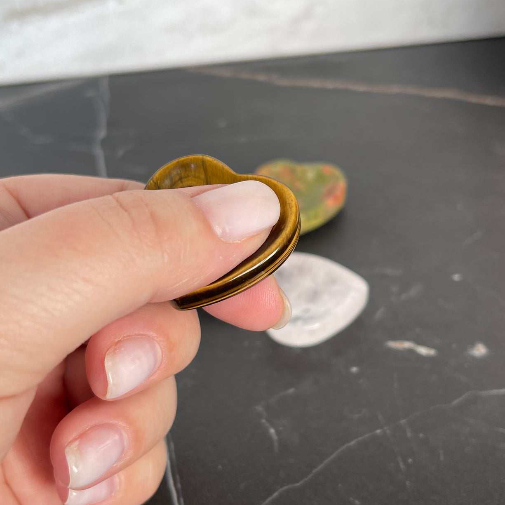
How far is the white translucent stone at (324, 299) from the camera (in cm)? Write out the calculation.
Edges: (277, 282), (367, 283)
True size ≈ 2.8 cm
Apparent size = √((367 - 277)² + (283 - 282)²) = 90 px
Focal length ≈ 620 px
Depth = focal length × true size / apparent size = 620 × 2.8 / 90 = 19.3 cm
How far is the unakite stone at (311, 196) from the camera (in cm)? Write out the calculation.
Edges: (269, 161), (318, 228)
True size ≈ 3.1 cm
Apparent size = √((318 - 269)² + (228 - 161)²) = 83 px
Depth = focal length × true size / apparent size = 620 × 3.1 / 83 = 23.2 cm
